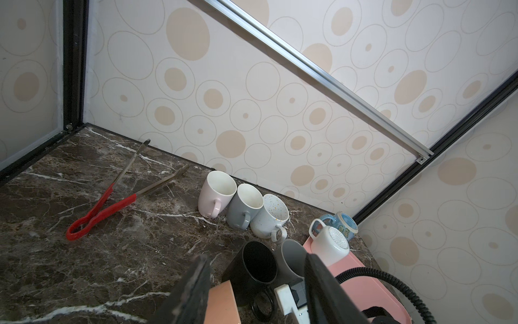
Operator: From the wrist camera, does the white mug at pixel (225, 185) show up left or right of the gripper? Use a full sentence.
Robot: Relative to my fingers, the white mug at pixel (225, 185) is on my left.
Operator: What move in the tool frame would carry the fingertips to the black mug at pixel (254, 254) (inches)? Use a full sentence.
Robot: Using the gripper's own axes, the move from the fingertips to the black mug at pixel (254, 254) is 0.1 in left, 10.3 in down and 8.3 in forward.
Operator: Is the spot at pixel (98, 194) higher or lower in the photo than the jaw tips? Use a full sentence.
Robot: In the photo, the spot at pixel (98, 194) appears higher than the jaw tips.
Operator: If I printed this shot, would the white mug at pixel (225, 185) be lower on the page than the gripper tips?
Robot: No.
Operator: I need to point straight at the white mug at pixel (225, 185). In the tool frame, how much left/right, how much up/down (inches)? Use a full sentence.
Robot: The in-plane displacement from the gripper axis to the white mug at pixel (225, 185) amounts to 3.1 in left and 7.1 in down.
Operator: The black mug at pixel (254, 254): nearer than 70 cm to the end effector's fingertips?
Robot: Yes.
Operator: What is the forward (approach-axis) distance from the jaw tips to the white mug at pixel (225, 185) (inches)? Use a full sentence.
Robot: The gripper's remaining advance to be level with the white mug at pixel (225, 185) is 13.6 in.
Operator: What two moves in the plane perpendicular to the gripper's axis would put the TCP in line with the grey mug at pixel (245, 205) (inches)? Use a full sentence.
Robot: To center the grey mug at pixel (245, 205) on the tool axis, the gripper moves 0.9 in left and 7.8 in down.
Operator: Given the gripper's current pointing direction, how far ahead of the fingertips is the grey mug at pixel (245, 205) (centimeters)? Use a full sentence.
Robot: The grey mug at pixel (245, 205) lies ahead of the gripper tips, along the gripper axis, by 28.9 cm.
